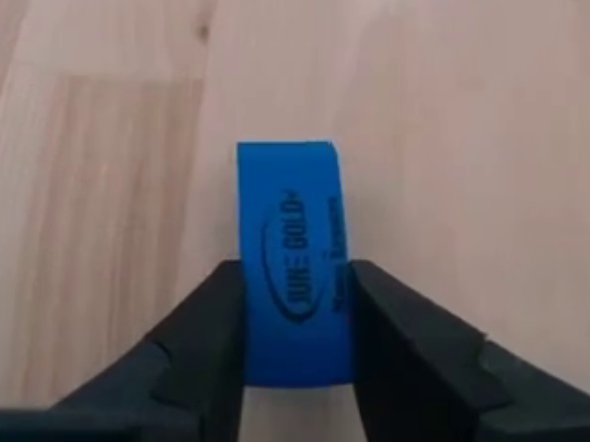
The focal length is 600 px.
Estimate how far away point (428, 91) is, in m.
0.137
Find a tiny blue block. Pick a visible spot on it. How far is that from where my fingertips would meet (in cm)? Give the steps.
Where the fingertips would meet: at (296, 301), depth ≈ 10.9 cm
Tiny blue block: at (292, 210), depth ≈ 10.6 cm
Ahead = object depth - fingertip depth = 10.6 - 10.9 = -0.3 cm
Right of the fingertips ≈ -0.1 cm
Down from the fingertips ≈ -1.7 cm
Total distance = √(ahead² + right² + down²) = √((-0.3)² + (-0.1)² + (-1.7)²) = 1.7 cm
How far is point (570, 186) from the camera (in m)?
0.127
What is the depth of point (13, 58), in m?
0.140
